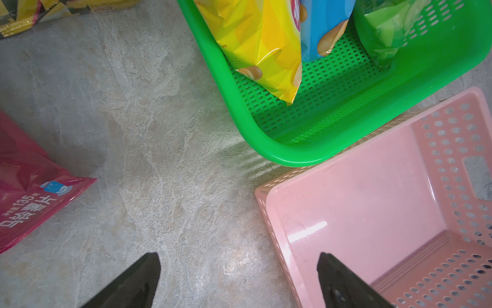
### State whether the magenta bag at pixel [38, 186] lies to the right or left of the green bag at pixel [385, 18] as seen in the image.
Left.

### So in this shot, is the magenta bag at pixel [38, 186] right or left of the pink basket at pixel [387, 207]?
Left.

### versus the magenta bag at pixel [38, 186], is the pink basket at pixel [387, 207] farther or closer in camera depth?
Farther.

